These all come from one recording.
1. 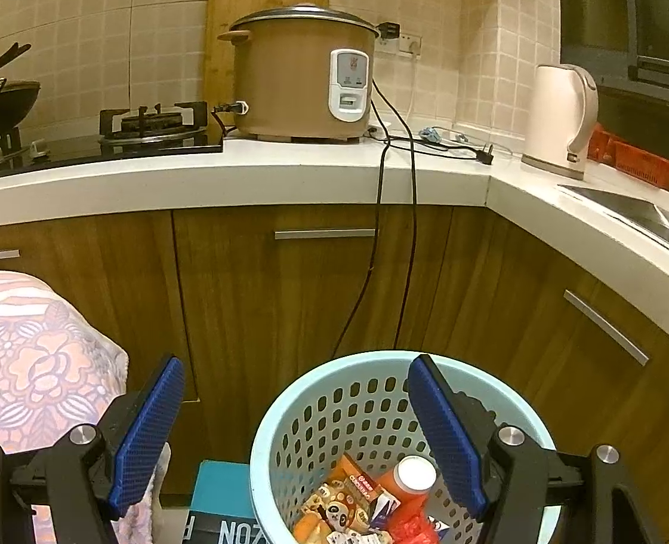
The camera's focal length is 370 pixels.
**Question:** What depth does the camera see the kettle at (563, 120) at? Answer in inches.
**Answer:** 23.8 in

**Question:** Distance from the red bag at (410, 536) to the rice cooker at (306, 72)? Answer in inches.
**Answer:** 25.7 in

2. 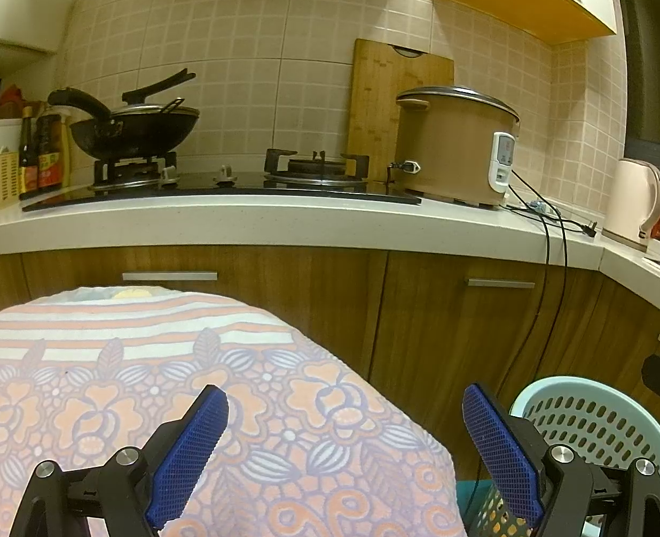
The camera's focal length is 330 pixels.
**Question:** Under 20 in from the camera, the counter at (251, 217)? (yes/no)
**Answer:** yes

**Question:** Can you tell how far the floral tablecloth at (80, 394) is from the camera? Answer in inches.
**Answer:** 7.8 in

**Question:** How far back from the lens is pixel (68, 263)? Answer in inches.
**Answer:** 14.7 in

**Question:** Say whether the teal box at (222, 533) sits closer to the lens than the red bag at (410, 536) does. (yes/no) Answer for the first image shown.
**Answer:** no

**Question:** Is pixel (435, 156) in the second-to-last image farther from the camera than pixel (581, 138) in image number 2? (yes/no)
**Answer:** no

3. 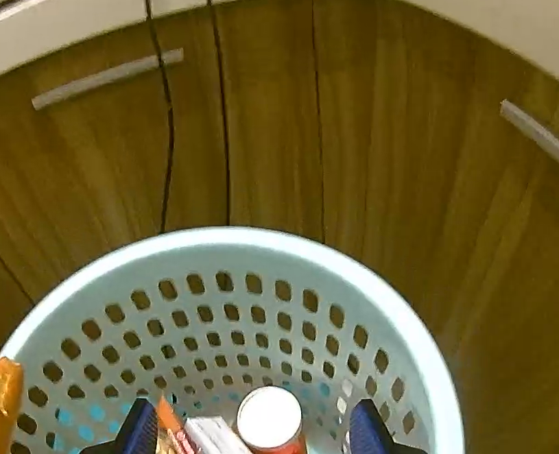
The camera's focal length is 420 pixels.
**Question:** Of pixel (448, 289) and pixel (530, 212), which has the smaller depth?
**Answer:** pixel (530, 212)

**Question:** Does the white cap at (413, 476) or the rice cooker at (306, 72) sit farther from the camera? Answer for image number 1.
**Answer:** the rice cooker

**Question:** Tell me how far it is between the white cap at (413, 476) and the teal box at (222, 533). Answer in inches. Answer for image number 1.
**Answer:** 10.5 in

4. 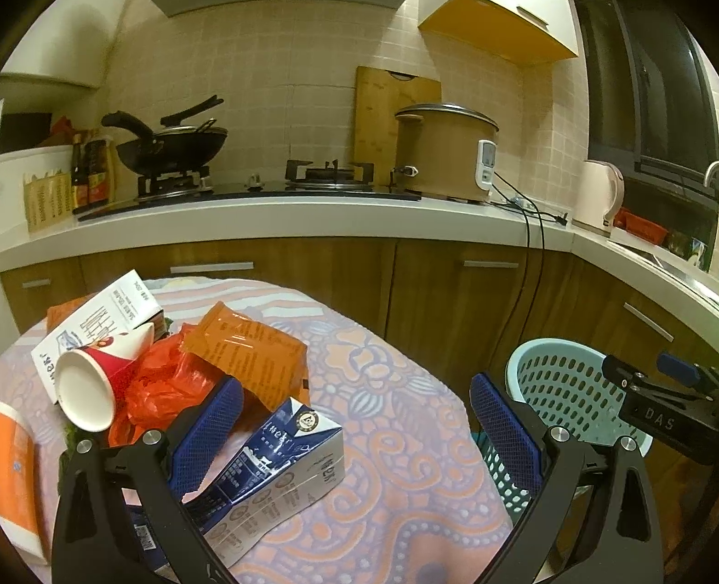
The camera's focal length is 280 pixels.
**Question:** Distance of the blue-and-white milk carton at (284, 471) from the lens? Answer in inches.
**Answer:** 4.1 in

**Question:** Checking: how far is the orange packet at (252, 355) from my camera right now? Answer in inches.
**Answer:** 6.9 in

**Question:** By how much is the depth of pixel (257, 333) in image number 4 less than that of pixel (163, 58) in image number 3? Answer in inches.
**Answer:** 5.8 in

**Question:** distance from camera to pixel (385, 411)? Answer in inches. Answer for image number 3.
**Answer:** 9.2 in

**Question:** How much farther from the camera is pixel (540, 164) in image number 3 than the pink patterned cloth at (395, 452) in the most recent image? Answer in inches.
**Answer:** 2.4 in

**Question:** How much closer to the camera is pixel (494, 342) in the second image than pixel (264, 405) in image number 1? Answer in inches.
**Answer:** 3.3 in

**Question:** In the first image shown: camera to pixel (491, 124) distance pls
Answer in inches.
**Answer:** 35.4 in

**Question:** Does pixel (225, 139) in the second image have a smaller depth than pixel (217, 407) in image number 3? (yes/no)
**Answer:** no

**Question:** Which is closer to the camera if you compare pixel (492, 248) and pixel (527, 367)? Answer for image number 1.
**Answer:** pixel (527, 367)

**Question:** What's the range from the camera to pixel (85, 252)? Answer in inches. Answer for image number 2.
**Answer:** 14.7 in

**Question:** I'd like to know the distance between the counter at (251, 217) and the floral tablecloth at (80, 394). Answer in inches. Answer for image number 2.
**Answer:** 10.8 in

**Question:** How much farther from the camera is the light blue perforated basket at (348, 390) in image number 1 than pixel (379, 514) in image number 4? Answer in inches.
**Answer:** 9.6 in

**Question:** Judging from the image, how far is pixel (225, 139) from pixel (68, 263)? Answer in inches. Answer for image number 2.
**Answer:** 24.5 in

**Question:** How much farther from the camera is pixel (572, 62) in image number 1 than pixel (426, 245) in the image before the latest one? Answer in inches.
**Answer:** 16.7 in

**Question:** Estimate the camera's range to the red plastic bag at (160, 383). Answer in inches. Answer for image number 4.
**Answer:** 5.3 in

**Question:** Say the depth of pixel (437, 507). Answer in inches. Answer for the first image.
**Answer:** 15.1 in

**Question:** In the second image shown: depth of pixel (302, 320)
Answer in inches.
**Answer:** 18.2 in

